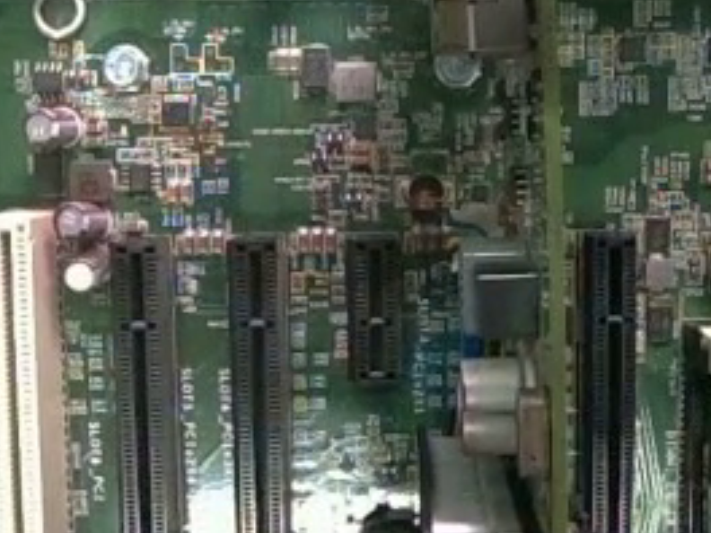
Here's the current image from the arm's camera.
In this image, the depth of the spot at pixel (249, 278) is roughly 18.9 cm.
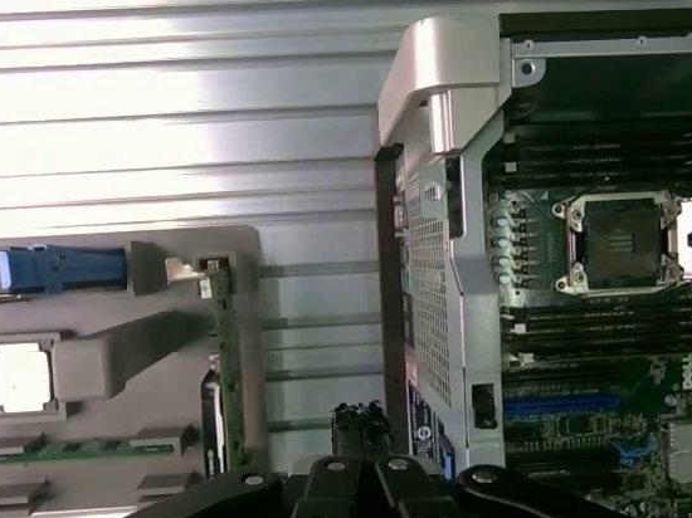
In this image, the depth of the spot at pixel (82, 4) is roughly 37.0 cm.
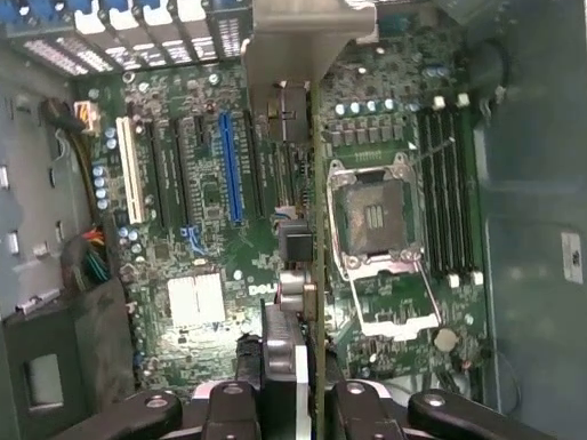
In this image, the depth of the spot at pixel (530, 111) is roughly 30.3 cm.
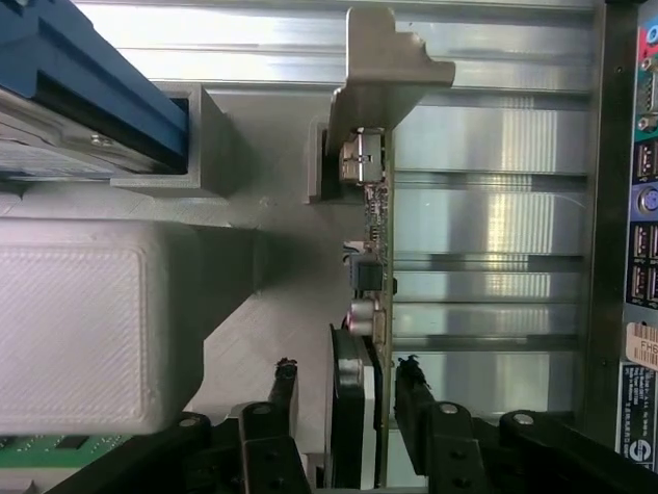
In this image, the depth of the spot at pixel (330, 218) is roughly 19.1 cm.
